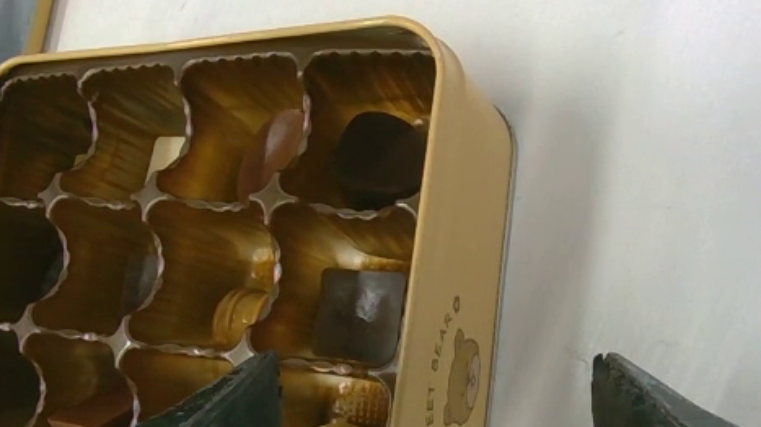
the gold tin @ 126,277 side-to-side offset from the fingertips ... 0.107 metres to the left
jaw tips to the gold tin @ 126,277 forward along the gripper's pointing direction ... 0.074 metres
